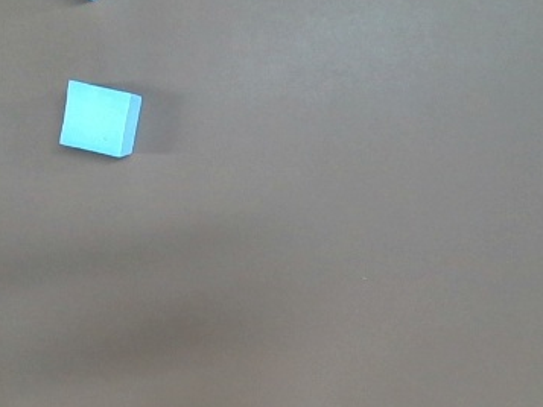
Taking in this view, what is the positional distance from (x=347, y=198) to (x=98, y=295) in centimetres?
29.5

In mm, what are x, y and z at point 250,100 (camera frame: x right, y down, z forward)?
(-23, -105, 623)

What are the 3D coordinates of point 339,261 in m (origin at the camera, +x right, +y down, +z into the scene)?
(0.075, 0.065, 0.649)

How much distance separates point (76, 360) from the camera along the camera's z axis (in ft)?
2.134

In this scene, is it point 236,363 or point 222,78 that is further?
point 236,363

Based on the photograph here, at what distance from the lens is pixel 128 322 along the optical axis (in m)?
0.647

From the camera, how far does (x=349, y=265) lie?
2.131ft

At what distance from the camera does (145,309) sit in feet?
2.119

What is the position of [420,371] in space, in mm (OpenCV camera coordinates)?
(171, 194, 669)

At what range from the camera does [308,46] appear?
619mm

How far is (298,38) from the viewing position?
0.618 metres

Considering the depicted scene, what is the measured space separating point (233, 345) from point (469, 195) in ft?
1.004

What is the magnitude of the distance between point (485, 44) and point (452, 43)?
34mm

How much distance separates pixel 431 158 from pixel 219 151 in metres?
0.223

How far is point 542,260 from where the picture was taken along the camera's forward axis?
658 mm

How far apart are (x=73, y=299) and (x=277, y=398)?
0.259 m

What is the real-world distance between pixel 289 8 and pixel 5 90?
304mm

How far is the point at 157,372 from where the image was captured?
0.657m

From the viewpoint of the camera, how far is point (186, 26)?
611mm
